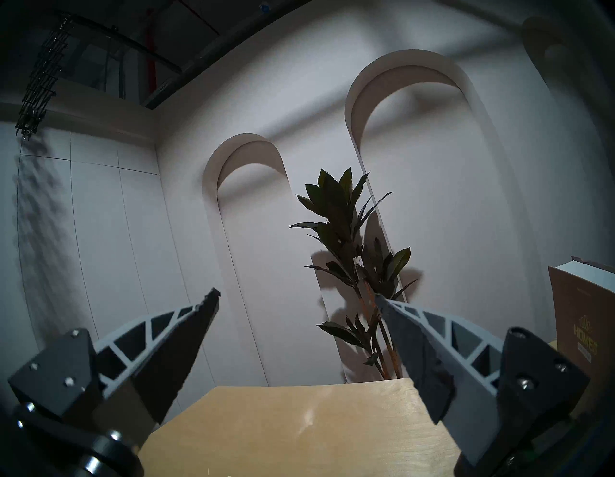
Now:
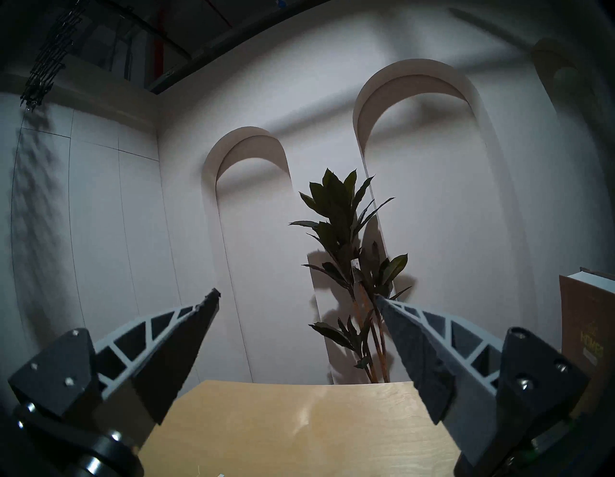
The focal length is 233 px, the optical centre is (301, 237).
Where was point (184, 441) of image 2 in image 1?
[195, 446]
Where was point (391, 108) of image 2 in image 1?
[383, 101]
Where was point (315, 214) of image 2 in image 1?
[313, 215]
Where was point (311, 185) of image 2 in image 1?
[307, 187]
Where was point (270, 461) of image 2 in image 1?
[275, 462]
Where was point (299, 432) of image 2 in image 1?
[304, 433]
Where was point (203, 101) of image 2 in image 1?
[197, 112]
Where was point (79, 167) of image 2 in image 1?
[81, 187]
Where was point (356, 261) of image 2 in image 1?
[358, 258]
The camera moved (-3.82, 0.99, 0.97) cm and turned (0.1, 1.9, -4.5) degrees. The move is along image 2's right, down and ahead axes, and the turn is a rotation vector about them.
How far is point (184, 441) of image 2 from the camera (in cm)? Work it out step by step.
In image 1: (195, 446)
Lens distortion: too large to triangulate
Depth ≈ 44.4 cm
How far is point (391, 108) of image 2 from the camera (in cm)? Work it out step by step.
In image 1: (383, 101)
Lens distortion: too large to triangulate
Depth ≈ 154.3 cm
